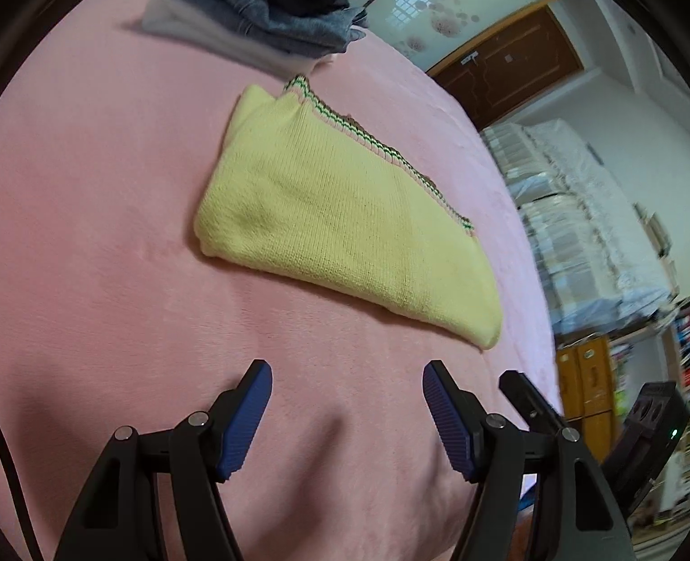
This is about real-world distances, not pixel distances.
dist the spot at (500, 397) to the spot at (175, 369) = 0.33 m.
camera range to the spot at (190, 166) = 0.14 m.
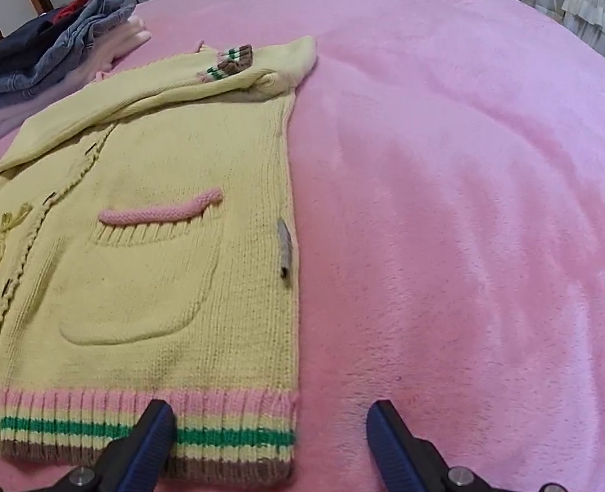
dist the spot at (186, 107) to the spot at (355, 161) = 0.15 m.
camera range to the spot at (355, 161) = 0.18 m.
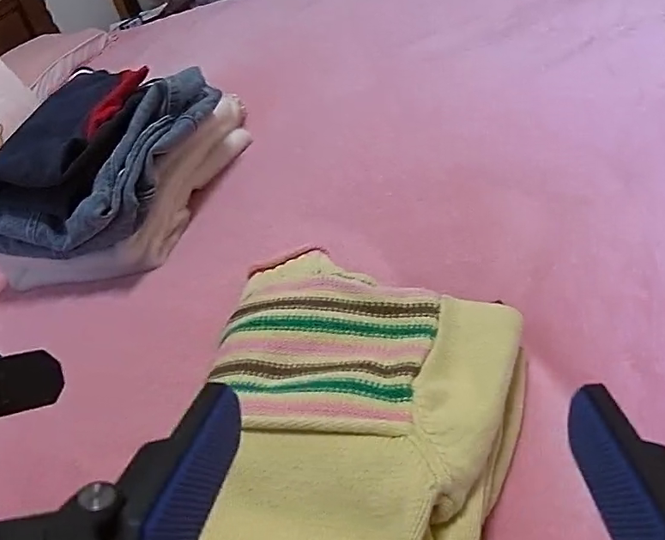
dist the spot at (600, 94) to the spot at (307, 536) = 0.46 m.
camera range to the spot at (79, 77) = 0.56 m.
